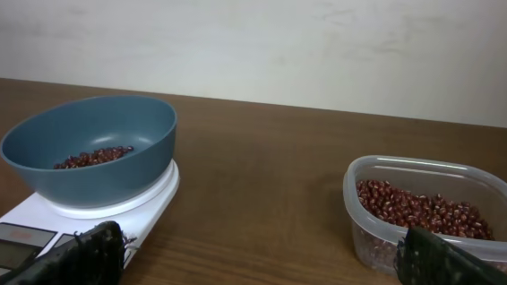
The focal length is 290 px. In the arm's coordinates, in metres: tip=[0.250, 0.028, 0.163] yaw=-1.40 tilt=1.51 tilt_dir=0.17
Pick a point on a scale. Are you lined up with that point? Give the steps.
Scale: pixel (41, 223)
Where the gripper would land, going straight down: below the image
Offset right in the image: about -0.230 m
Offset up in the image: about 0.149 m
Image right, in the arm's axes = (cos(yaw), sin(yaw)) = (cos(-1.40), sin(-1.40)) = (0.170, -0.985)
Image up, in the arm's axes = (-sin(yaw), cos(yaw)) = (0.985, 0.170)
Move = offset right * image right + offset up * image up = -0.230 * (0.170, -0.985) + 0.149 * (0.985, 0.170) = (0.108, 0.252) m
Goal = tip + move = (0.250, 0.028) + (0.108, 0.252) = (0.358, 0.280) m
Distance to move = sqrt(0.108^2 + 0.252^2) = 0.274 m
Lined up (within 0.02 m)? 0.274 >= 0.02, so no
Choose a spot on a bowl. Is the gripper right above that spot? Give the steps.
Bowl: pixel (91, 124)
Where the gripper would land, going straight down: below the image
Offset right in the image: about -0.228 m
Offset up in the image: about 0.272 m
Image right, in the arm's axes = (cos(yaw), sin(yaw)) = (cos(-1.40), sin(-1.40)) = (0.170, -0.985)
Image up, in the arm's axes = (-sin(yaw), cos(yaw)) = (0.985, 0.170)
Move = offset right * image right + offset up * image up = -0.228 * (0.170, -0.985) + 0.272 * (0.985, 0.170) = (0.229, 0.271) m
Goal = tip + move = (0.250, 0.028) + (0.229, 0.271) = (0.479, 0.299) m
Distance to move = sqrt(0.229^2 + 0.271^2) = 0.355 m
Lined up (within 0.02 m)? 0.355 >= 0.02, so no
